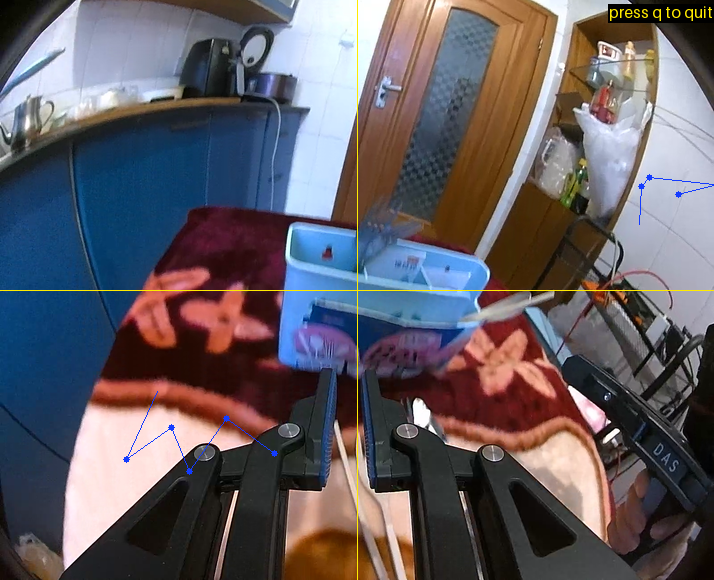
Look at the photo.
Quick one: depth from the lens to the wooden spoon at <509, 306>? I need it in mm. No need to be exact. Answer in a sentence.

The camera sees the wooden spoon at <509, 306> at a depth of 228 millimetres.

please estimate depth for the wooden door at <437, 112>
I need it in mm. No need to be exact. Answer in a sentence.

The range from the camera to the wooden door at <437, 112> is 1081 millimetres.

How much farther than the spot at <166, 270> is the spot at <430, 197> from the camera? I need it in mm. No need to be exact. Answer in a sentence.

Along the optical axis, the spot at <430, 197> lies beyond the spot at <166, 270> by 1086 millimetres.

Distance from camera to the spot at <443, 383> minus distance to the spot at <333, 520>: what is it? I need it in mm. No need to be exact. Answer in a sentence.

The spot at <443, 383> sits deeper in the scene than the spot at <333, 520>, by 120 millimetres.

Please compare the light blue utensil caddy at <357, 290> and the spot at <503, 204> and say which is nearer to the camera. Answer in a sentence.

Weighing the light blue utensil caddy at <357, 290> against the spot at <503, 204> for camera distance, the nearer is the light blue utensil caddy at <357, 290>.

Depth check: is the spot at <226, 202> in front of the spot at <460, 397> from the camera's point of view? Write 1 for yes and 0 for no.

0

